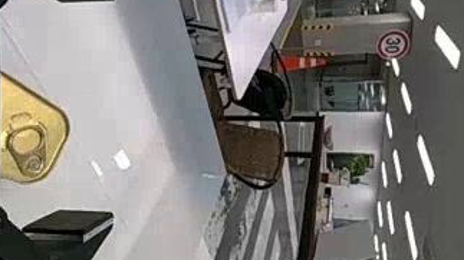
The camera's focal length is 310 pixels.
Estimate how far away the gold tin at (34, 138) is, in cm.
20.9
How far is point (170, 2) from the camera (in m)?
0.352
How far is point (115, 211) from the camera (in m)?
0.361
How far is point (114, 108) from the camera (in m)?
0.360
